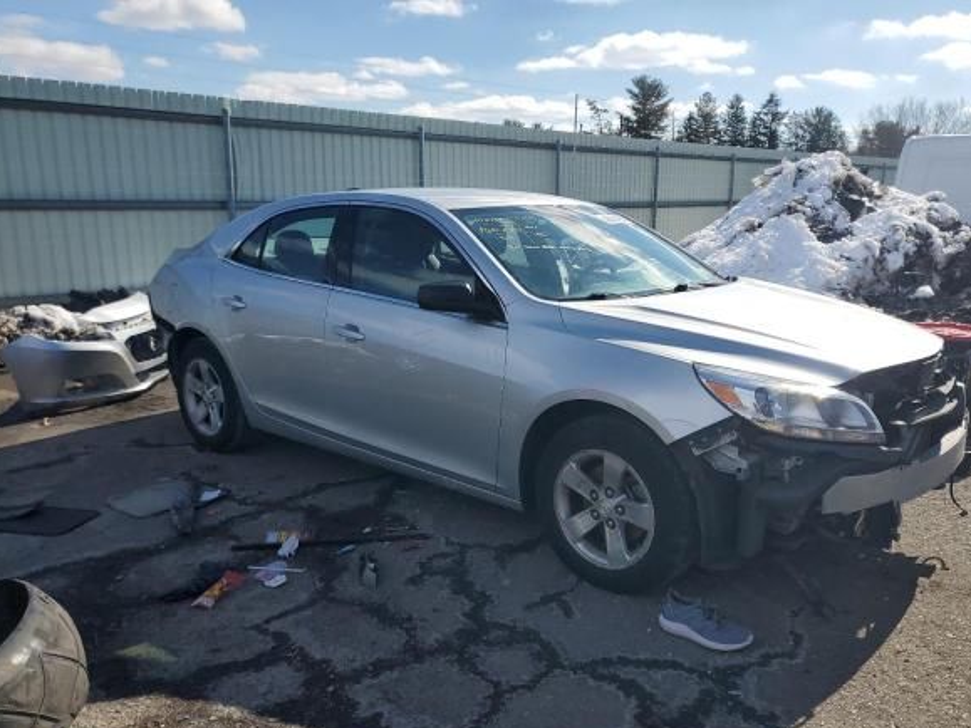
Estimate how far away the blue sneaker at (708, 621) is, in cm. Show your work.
Edges: (660, 606), (752, 643)
Physical size across the line of sight ≈ 40.4 cm
Size in pixels = √((752 - 660)² + (643 - 606)²) = 99 px
Focal length ≈ 840 px
Distance from the camera = focal length × physical size / size in pixels = 840 × 40.4 / 99 = 342.8 cm
